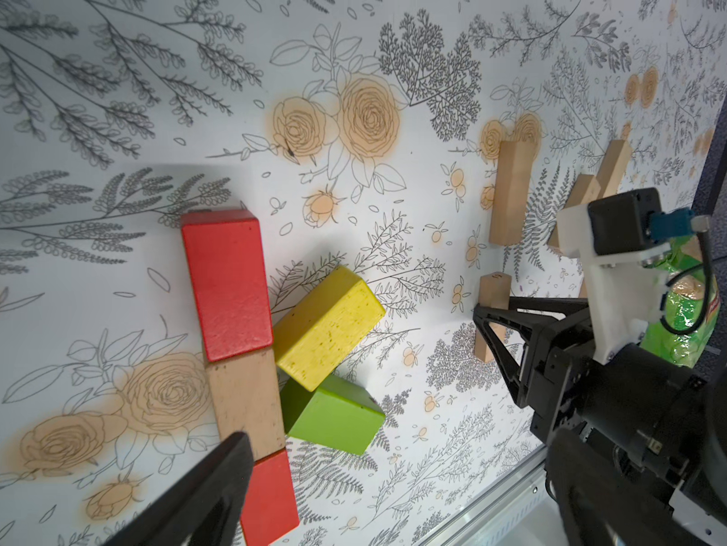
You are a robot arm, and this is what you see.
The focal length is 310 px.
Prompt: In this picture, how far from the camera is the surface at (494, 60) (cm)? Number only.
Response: 20

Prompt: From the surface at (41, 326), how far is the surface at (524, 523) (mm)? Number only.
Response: 605

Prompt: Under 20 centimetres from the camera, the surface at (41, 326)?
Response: Yep.

